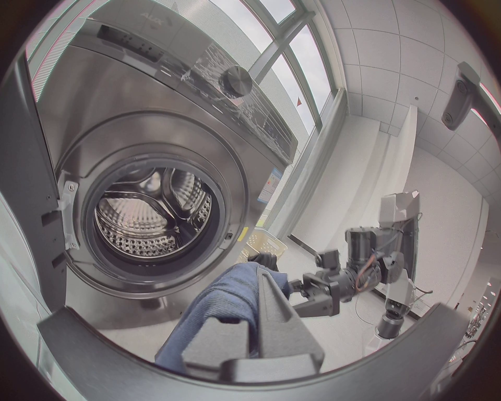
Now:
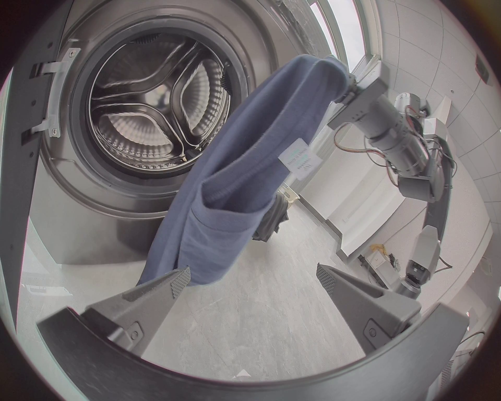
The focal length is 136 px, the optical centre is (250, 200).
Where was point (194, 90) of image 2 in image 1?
[181, 174]
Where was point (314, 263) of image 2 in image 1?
hidden
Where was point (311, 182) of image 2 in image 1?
[300, 220]
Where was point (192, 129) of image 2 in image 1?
[182, 206]
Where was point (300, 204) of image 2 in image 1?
[293, 243]
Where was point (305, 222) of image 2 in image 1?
[300, 261]
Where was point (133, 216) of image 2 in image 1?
[146, 296]
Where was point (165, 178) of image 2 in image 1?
[165, 264]
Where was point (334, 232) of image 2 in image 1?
hidden
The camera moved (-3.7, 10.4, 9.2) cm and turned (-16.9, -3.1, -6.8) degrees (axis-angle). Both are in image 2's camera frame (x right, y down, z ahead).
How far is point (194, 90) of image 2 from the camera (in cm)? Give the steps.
Match in image 1: (181, 174)
Lens distortion: too large to triangulate
Estimated depth ~ 36.9 cm
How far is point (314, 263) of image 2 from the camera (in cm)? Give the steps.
Match in image 1: hidden, so can't triangulate
Estimated depth ~ 104.1 cm
